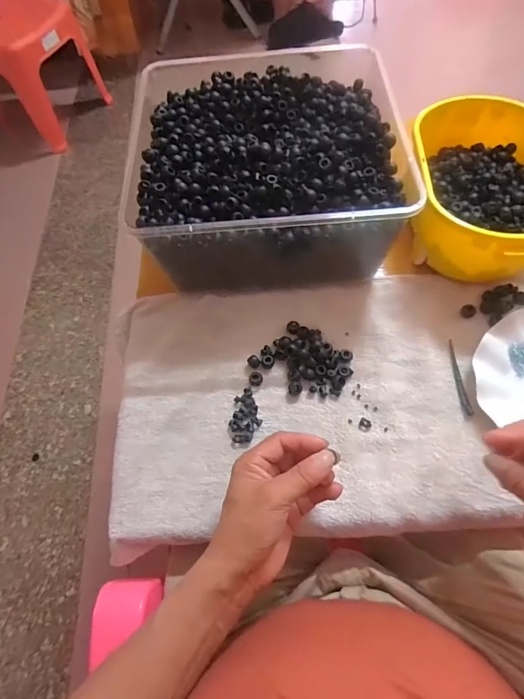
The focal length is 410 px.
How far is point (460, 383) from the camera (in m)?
0.454
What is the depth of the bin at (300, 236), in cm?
51.4
